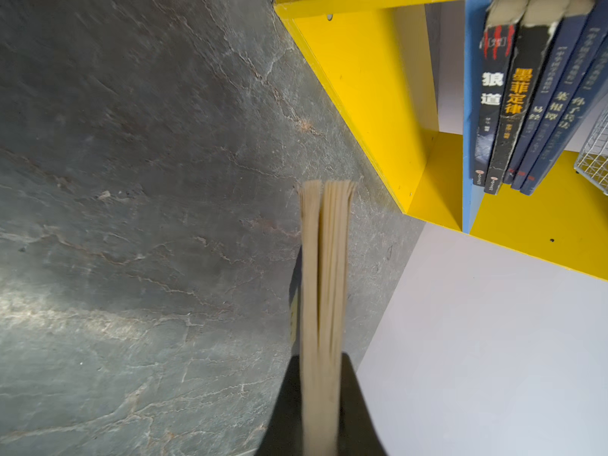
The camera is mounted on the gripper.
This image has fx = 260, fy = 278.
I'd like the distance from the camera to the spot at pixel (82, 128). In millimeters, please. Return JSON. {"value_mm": 133}
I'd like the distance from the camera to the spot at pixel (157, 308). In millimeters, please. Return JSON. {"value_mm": 197}
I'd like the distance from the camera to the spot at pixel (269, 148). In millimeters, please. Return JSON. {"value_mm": 231}
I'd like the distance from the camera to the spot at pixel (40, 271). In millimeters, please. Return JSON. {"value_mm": 140}
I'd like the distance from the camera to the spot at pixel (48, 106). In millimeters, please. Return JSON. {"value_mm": 122}
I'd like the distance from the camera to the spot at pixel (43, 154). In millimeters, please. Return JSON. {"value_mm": 126}
